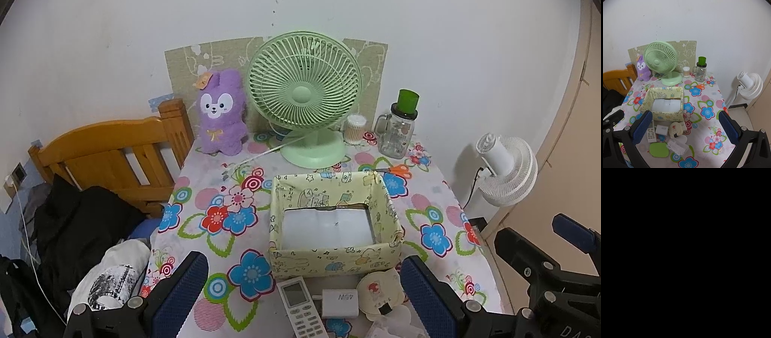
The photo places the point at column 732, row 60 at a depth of 64 centimeters.
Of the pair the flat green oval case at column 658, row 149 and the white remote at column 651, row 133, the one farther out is the white remote.
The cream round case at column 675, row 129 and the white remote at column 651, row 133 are 12 centimeters apart.
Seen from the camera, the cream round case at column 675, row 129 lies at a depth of 31 centimeters.
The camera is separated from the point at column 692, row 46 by 57 centimeters.
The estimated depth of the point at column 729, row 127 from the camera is 7 centimeters.
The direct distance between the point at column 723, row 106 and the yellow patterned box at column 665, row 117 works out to 34 centimeters.
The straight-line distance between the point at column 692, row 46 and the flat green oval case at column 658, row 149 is 69 centimeters.
